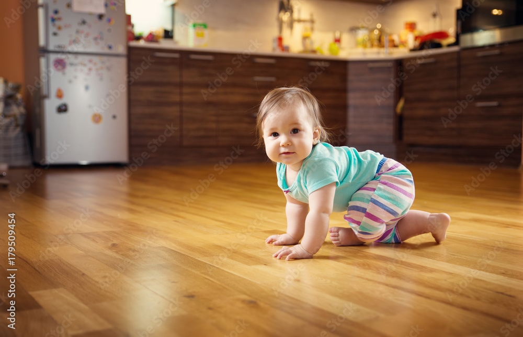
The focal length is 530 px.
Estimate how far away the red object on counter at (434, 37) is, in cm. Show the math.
Edges: (416, 39), (448, 33)
Physical size ≈ 30.0 cm
Apparent size = √((448 - 416)² + (39 - 33)²) = 33 px
Depth = focal length · physical size / apparent size = 530 · 30.0 / 33 = 481.8 cm
